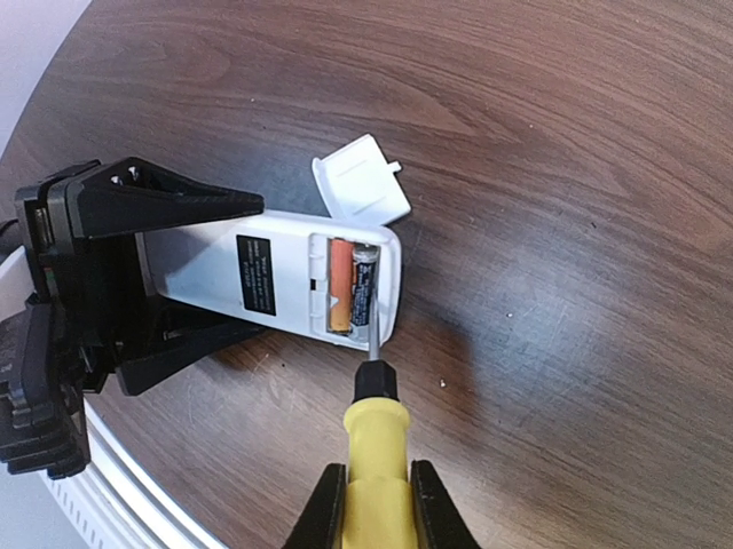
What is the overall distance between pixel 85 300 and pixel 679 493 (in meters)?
0.279

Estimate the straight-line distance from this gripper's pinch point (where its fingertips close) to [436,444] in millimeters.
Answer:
78

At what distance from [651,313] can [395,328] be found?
4.73 inches

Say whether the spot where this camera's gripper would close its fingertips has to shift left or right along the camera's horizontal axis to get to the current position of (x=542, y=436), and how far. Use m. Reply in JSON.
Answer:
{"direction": "right", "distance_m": 0.073}

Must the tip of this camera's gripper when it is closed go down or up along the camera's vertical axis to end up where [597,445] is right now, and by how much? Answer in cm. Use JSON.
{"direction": "down", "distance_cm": 2.3}

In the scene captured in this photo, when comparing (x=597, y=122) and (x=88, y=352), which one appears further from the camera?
(x=597, y=122)

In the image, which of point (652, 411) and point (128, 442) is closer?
point (652, 411)

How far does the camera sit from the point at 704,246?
0.140 metres

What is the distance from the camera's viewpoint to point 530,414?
6.02 inches

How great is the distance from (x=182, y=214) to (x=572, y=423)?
0.605ft

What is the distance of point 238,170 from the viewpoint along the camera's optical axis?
0.218 m

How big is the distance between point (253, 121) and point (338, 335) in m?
0.145

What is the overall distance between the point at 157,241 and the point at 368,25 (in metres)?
0.179

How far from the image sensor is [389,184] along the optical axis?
0.186 metres

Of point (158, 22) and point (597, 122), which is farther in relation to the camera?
point (158, 22)

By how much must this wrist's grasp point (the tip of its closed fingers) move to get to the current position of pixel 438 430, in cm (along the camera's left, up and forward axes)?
(-2.8, -1.6, 7.1)

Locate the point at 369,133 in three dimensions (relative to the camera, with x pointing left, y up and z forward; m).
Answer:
(0.001, 0.074, 0.197)

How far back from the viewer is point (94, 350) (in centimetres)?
14.5

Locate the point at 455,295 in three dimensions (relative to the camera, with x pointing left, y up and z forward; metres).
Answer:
(-0.037, -0.011, 0.171)

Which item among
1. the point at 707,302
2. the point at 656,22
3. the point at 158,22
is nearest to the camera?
the point at 707,302

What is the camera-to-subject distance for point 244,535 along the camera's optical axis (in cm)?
17.8

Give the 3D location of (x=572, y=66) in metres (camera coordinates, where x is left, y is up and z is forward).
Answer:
(-0.109, 0.112, 0.172)

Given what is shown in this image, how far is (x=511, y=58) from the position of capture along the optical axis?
0.183 meters

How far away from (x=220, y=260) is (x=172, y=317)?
0.183 ft

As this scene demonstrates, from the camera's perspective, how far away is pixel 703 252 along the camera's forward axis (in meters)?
0.140

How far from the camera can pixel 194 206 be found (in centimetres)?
13.9

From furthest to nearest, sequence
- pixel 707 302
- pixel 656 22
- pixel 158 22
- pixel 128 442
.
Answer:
pixel 158 22 → pixel 128 442 → pixel 656 22 → pixel 707 302
